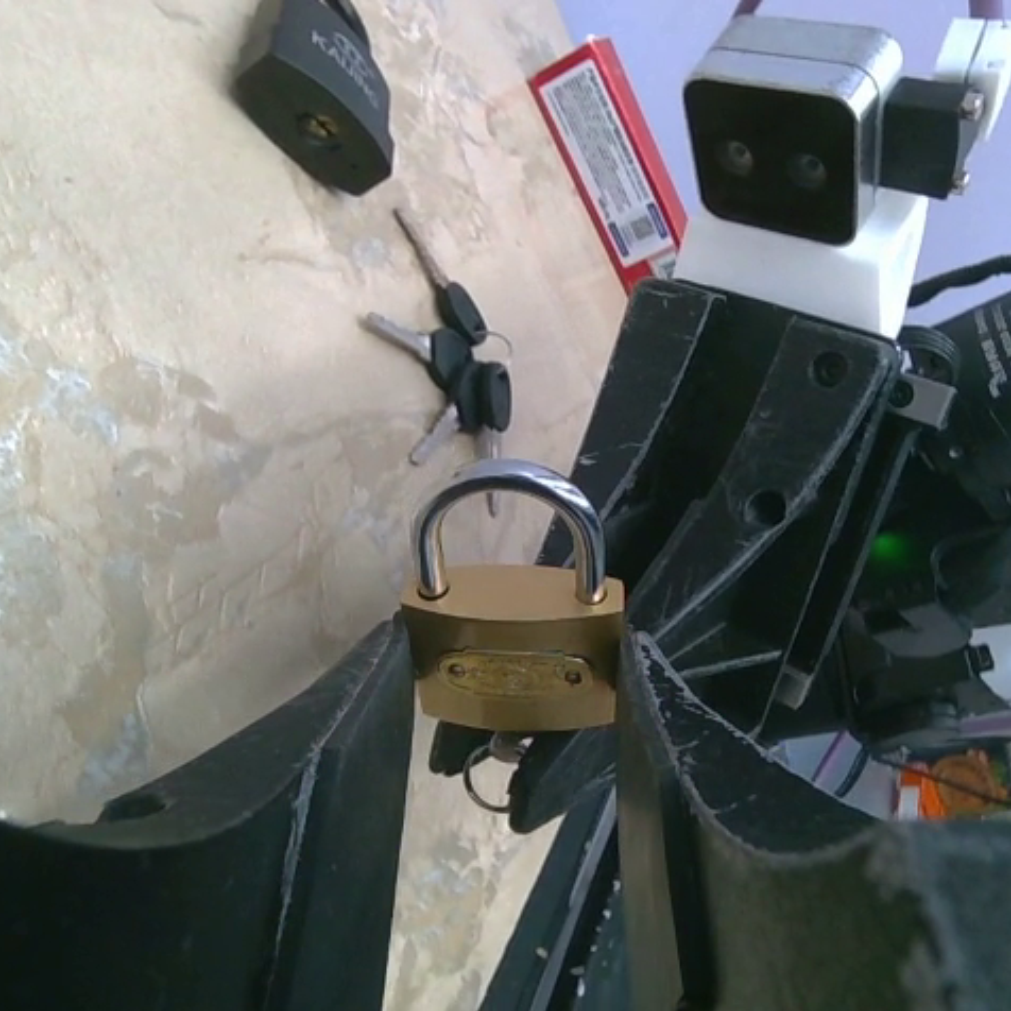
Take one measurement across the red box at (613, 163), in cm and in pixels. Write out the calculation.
Actual size ≈ 5.5 cm
Opposite edges: (574, 180), (654, 146)
Size in the image = √((654 − 574)² + (180 − 146)²) = 87 px
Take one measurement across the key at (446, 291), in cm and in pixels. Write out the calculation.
Actual size ≈ 6.2 cm
Opposite edges: (397, 209), (477, 342)
Size in the image = √((477 − 397)² + (342 − 209)²) = 155 px
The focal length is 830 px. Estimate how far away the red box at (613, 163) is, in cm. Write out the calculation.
Depth = focal length × actual size / size in the image = 830 × 5.5 / 87 = 52.5 cm
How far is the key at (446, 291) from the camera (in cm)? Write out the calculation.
Depth = focal length × actual size / size in the image = 830 × 6.2 / 155 = 33.2 cm
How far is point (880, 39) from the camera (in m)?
0.168
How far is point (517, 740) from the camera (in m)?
0.158
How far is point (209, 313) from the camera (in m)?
0.239
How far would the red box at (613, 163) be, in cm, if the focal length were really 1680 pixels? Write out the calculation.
Depth = focal length × actual size / size in the image = 1680 × 5.5 / 87 = 106.2 cm
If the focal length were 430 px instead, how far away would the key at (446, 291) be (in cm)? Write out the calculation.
Depth = focal length × actual size / size in the image = 430 × 6.2 / 155 = 17.2 cm
